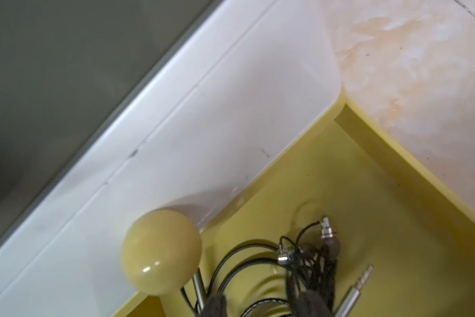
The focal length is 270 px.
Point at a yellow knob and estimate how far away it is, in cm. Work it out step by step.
Position in the image: (161, 253)
Edge pixels: (122, 252), (200, 252)
Span in the image = 200 - 122 = 78 px
Physical span ≈ 2.8 cm
Depth = focal length * physical span / span in the image = 270 * 2.8 / 78 = 9.7 cm
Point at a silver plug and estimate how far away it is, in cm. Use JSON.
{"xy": [354, 292], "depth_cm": 16.0}
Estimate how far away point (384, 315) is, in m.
0.152
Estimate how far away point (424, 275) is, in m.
0.149
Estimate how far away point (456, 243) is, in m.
0.144
